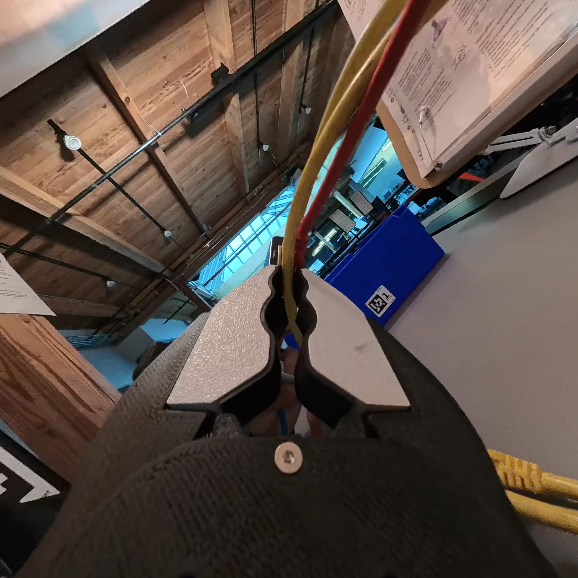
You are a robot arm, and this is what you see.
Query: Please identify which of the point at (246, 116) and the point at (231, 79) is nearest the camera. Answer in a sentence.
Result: I'd say the point at (231, 79).
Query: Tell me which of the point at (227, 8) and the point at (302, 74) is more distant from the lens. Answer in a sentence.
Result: The point at (302, 74) is the farther one.
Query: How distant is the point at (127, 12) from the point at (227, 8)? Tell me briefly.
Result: Looks like 5.8 ft.
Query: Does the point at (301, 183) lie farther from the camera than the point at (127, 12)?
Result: No.
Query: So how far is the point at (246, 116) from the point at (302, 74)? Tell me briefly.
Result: Around 4.5 ft.
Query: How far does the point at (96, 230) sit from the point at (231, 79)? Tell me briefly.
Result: Around 7.9 ft, point to point.
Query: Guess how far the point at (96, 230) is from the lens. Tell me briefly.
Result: Looks like 10.0 ft.
